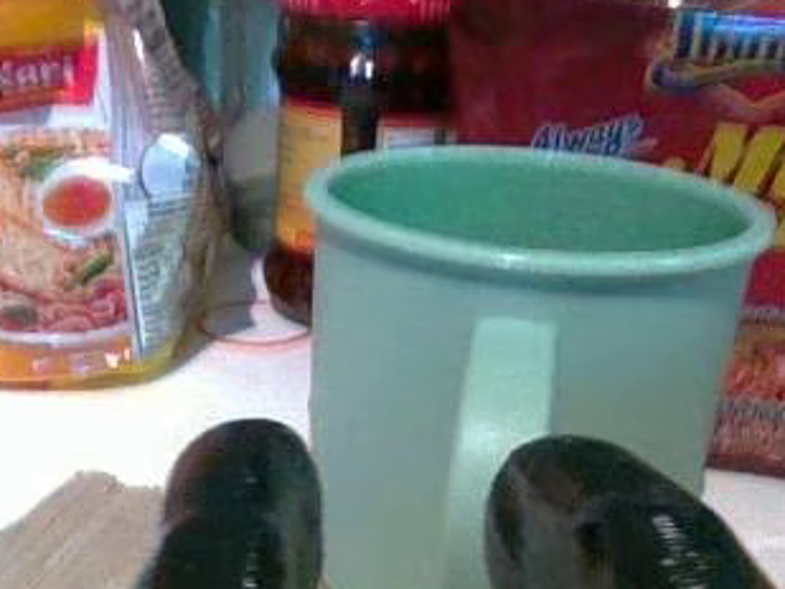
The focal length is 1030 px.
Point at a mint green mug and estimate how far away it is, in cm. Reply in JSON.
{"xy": [516, 295], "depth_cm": 15.7}
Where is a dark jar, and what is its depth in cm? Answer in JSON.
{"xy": [364, 82], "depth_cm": 30.4}
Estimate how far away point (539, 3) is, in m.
0.240
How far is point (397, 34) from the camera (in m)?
0.299
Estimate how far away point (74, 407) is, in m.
0.284
